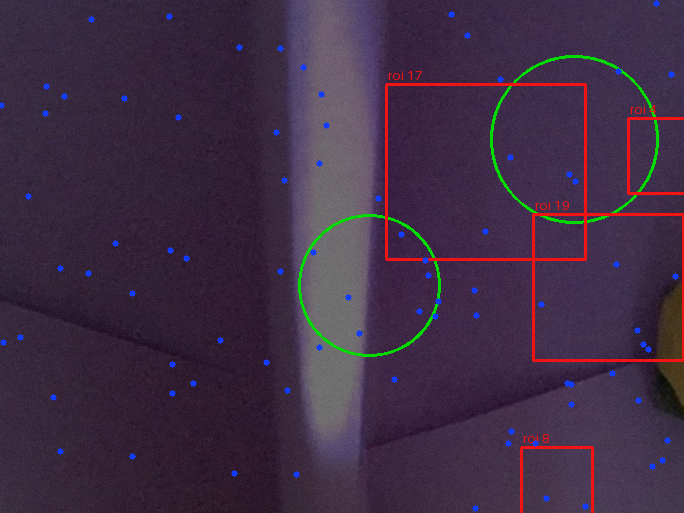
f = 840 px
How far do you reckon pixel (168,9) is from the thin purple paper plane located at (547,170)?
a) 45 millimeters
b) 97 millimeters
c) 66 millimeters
a
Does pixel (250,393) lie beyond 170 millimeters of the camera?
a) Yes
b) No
b
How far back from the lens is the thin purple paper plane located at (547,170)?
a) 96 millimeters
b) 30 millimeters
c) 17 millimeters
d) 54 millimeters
a
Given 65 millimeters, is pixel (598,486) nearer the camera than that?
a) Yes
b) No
b
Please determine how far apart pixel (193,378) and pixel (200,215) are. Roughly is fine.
17 millimeters
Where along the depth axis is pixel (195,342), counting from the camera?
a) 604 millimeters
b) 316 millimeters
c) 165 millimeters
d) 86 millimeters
d
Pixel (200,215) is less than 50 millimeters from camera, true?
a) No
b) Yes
a
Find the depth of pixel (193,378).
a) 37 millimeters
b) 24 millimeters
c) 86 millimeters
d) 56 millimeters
c
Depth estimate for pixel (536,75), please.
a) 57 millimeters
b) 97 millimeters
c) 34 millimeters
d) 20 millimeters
b
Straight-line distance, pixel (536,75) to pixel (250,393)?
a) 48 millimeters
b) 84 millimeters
a
